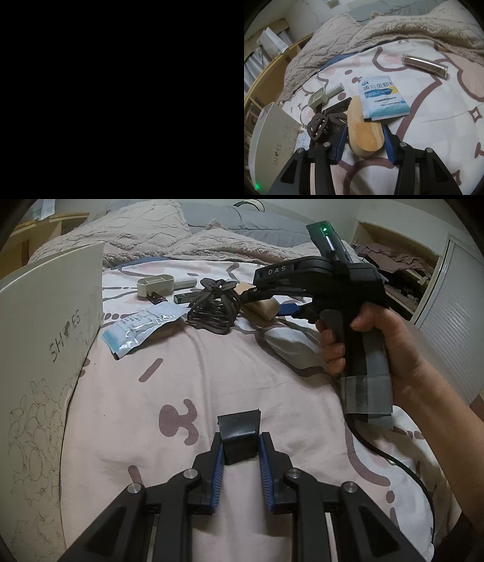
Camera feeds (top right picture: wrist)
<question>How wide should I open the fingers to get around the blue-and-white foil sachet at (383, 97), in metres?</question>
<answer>roughly 0.061 metres</answer>
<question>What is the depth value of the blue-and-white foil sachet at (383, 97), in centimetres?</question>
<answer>roughly 13.2 centimetres</answer>
